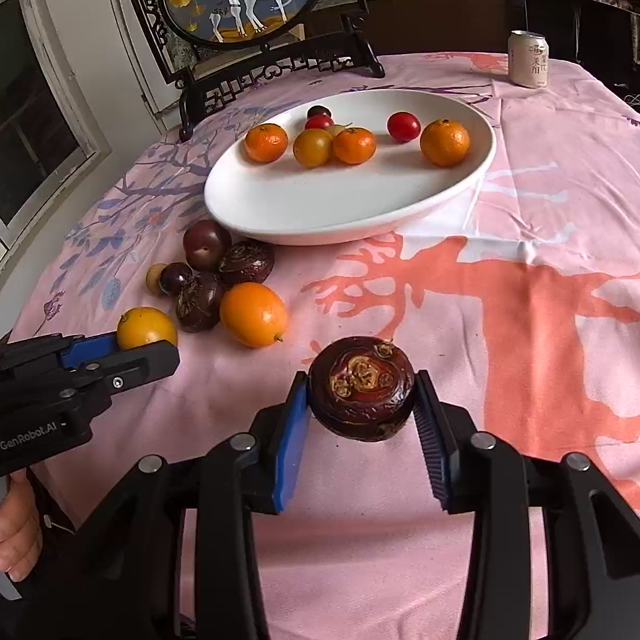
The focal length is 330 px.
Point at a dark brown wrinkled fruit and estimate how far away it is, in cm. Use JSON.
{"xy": [361, 394], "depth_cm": 10.6}
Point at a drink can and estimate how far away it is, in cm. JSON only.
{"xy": [527, 59], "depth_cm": 33.5}
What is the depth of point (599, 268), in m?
0.166
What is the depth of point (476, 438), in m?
0.076
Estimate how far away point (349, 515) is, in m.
0.119
